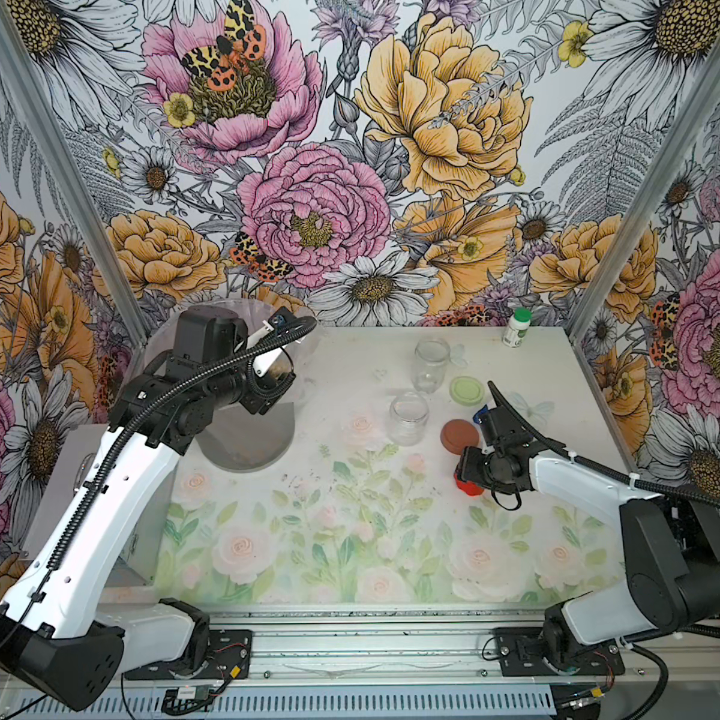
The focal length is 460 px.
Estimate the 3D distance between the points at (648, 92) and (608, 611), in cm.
88.5
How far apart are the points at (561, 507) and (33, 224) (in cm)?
115.0
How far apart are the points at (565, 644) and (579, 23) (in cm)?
98.4
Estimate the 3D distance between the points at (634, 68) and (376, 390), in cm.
79.1
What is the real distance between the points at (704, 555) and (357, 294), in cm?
87.8
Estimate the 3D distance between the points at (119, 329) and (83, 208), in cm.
31.7
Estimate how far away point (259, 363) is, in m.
0.606
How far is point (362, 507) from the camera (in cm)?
92.1
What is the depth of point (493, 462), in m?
0.782
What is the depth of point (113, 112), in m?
0.851
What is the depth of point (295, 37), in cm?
77.1
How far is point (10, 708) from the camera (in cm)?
71.0
